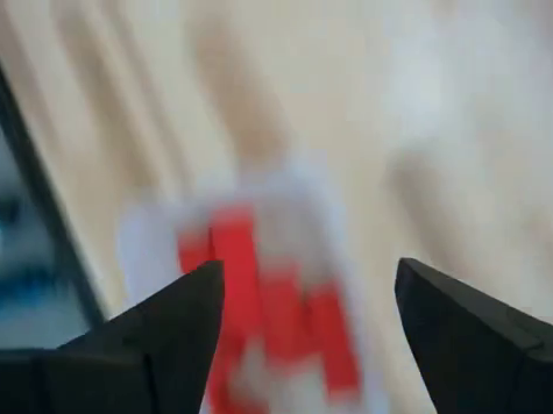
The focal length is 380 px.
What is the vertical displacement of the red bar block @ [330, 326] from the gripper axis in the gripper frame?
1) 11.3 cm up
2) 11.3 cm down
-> 2) 11.3 cm down
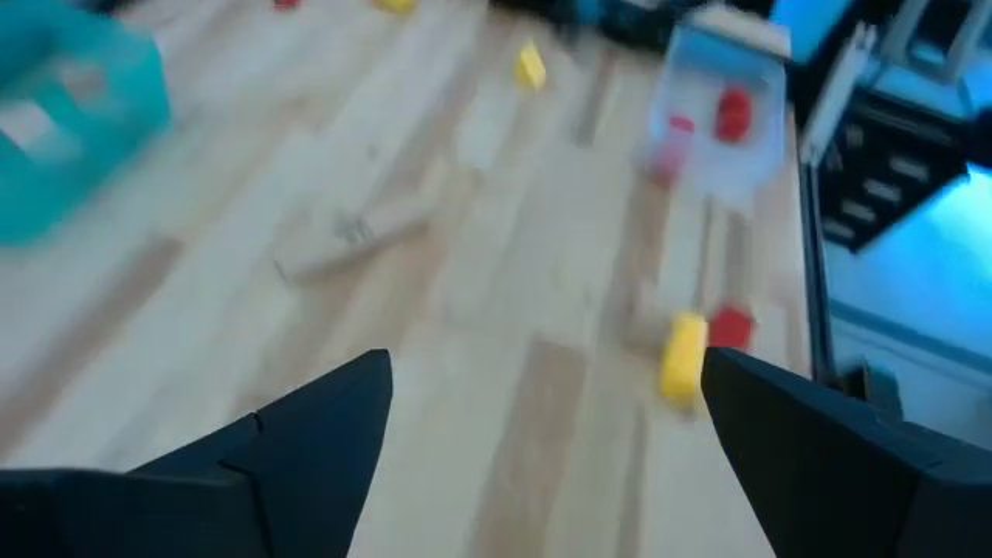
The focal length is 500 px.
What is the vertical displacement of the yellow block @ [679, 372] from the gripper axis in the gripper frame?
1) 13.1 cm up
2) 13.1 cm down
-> 2) 13.1 cm down
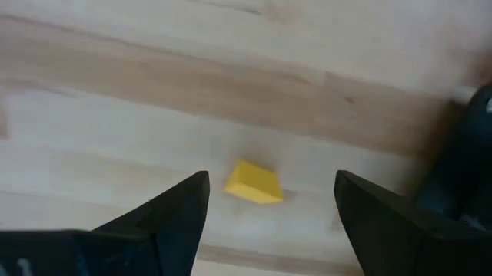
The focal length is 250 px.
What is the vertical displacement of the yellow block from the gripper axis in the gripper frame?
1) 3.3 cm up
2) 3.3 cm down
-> 2) 3.3 cm down
